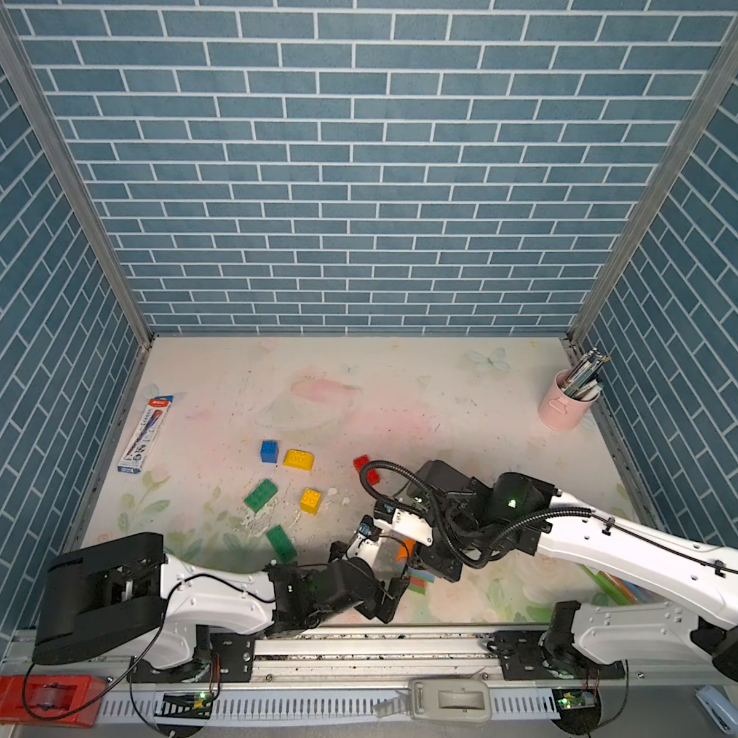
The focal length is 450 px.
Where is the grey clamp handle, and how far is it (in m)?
(427, 700), 0.696 m
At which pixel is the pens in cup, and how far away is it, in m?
(582, 382), 0.987 m
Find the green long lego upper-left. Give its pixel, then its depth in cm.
(260, 495), 92.8 cm
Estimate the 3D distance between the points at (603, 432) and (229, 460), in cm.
86.5
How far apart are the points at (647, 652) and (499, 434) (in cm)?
53.1
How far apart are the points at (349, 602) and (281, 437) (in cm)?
48.8
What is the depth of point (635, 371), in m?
1.039
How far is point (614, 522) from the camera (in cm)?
46.8
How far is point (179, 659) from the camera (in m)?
0.607
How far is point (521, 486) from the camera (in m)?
0.528
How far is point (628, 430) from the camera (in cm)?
105.8
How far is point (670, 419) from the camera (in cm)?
92.3
